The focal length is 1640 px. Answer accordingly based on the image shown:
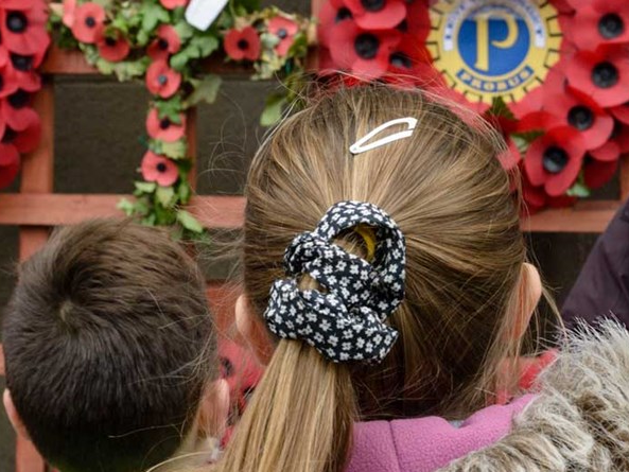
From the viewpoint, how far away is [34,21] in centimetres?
258

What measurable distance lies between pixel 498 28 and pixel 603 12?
0.57 ft

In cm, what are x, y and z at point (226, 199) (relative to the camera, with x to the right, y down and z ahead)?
(-14, -6, 255)

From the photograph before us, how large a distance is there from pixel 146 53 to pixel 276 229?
139 cm

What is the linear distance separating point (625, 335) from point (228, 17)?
4.60ft

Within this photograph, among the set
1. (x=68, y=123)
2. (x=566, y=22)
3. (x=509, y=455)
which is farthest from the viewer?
(x=68, y=123)

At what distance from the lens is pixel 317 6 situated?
8.36 feet

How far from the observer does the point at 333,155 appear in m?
1.23

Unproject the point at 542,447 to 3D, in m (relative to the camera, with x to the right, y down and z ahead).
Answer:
(0.16, 0.14, 1.12)

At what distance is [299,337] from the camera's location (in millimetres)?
1119

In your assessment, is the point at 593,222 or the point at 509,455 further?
the point at 593,222

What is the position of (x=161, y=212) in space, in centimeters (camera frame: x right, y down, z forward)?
(-24, -4, 259)

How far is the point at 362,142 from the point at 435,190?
7cm

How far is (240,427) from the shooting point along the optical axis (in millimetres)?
1130

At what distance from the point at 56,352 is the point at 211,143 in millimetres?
1530

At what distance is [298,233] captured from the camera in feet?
3.97

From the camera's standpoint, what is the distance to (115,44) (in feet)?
8.43

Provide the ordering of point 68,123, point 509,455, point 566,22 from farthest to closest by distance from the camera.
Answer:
point 68,123 → point 566,22 → point 509,455

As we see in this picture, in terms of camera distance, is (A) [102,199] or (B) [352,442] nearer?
(B) [352,442]

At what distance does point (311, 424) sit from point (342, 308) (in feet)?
0.28

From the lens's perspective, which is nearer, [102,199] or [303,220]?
[303,220]

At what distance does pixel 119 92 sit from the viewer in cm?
319

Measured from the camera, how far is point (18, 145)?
266 cm
